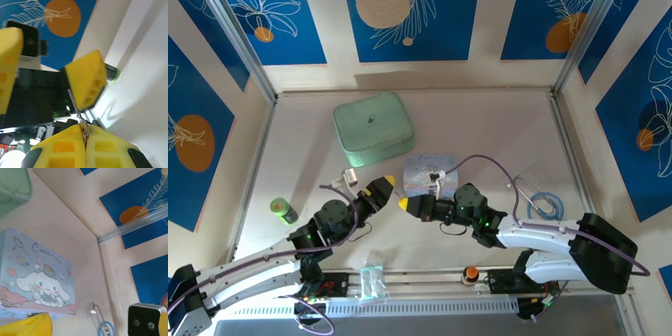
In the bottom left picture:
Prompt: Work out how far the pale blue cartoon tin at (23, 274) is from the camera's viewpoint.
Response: 23.8 centimeters

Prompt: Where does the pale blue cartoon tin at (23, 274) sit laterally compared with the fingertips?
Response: 12.4 centimeters left

